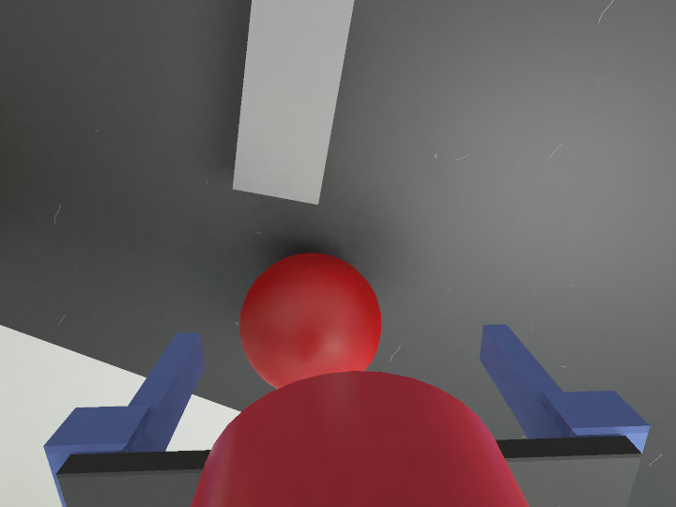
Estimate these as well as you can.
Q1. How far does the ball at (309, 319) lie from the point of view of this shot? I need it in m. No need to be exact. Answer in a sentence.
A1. The camera's distance to the ball at (309, 319) comes out to 0.14 metres.

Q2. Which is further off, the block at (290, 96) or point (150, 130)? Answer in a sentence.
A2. Of the block at (290, 96) and point (150, 130), the more remote from the camera is point (150, 130).

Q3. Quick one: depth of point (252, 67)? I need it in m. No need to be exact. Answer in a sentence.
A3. The camera's distance to point (252, 67) comes out to 0.13 metres.

